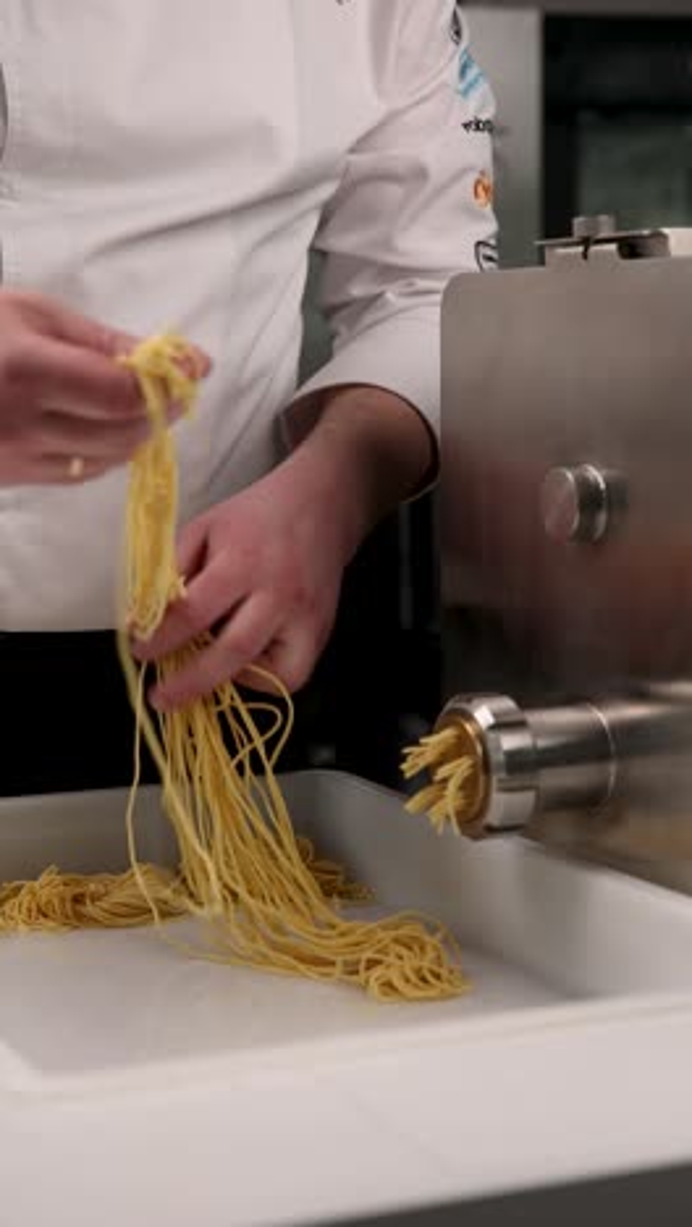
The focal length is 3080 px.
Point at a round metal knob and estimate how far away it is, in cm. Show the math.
Position in the image: (575, 504)
Opposite edges: (567, 541), (583, 465)
Apparent span = sqrt((583 - 567)^2 + (541 - 465)^2) = 78 px
Physical span: about 4.5 cm
Depth = focal length * physical span / apparent span = 3080 * 4.5 / 78 = 177.7 cm
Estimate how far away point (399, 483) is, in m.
2.02
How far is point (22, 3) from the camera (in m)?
1.95
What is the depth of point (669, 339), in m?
1.73
